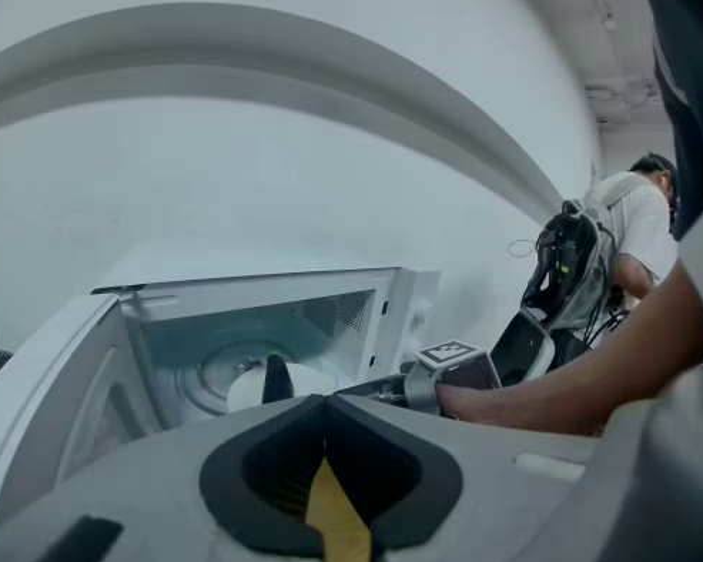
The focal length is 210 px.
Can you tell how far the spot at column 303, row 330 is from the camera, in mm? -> 455 millimeters, roughly.
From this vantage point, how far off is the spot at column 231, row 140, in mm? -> Estimated at 413 millimeters.
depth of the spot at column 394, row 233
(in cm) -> It's 69 centimeters away.
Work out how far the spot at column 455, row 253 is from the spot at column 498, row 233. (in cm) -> Somewhere around 35 centimeters.
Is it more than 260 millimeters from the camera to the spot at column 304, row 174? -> Yep
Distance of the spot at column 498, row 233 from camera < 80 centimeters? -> Nope
